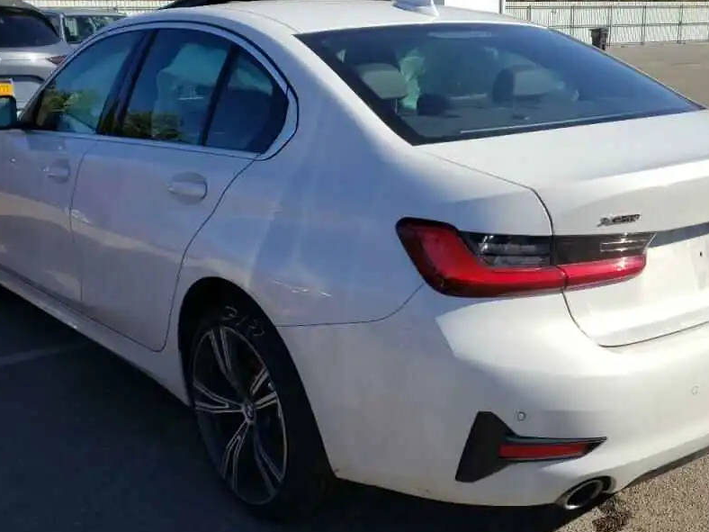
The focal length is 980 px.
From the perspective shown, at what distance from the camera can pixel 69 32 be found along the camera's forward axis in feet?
42.7

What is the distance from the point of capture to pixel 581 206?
7.95 ft

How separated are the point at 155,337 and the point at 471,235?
1.62 meters

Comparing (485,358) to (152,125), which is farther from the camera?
(152,125)

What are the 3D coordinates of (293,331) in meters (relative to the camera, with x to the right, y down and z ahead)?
(-0.17, 0.19, 2.83)

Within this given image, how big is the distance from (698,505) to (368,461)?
1.29 m

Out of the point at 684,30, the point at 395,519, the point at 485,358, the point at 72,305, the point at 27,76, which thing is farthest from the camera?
the point at 684,30

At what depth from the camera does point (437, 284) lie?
2.46 meters

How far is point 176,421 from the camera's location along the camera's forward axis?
408 centimetres

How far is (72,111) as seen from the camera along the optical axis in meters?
4.43

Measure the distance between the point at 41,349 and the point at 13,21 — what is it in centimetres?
455

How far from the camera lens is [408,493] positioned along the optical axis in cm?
277

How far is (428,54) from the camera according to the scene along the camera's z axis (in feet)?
11.2

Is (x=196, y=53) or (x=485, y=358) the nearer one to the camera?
(x=485, y=358)

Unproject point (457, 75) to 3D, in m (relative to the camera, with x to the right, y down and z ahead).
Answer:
(0.35, -0.64, 3.31)

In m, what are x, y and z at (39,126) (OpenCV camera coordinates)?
(-1.47, -0.65, 4.66)

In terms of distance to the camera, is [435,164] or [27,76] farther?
[27,76]

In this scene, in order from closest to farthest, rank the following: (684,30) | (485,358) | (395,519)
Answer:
(485,358) < (395,519) < (684,30)

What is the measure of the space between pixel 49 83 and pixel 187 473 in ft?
6.95

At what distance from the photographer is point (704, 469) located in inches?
139

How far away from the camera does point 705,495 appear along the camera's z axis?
335 centimetres

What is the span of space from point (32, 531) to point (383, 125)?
1780 millimetres

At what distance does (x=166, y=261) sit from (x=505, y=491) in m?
1.49
